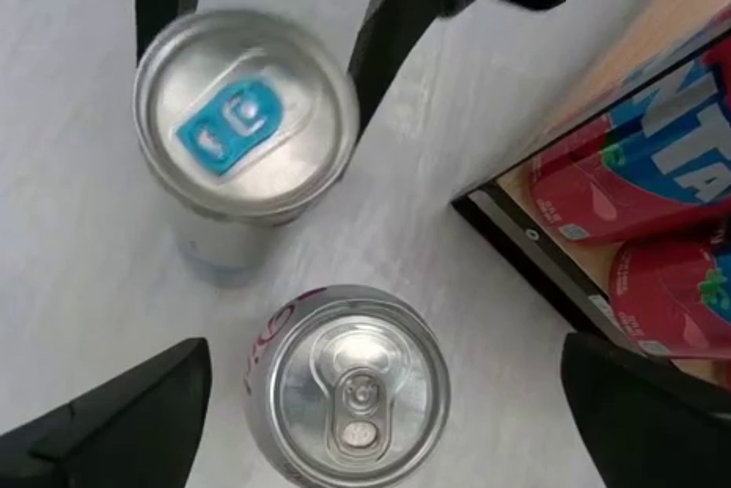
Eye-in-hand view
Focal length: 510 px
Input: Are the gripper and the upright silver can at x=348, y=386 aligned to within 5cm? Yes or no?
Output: yes
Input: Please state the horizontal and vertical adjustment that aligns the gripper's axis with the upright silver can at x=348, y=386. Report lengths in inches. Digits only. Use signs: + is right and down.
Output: (-0.3, 0.9)
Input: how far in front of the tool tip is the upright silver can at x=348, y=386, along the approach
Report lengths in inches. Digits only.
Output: 1.2
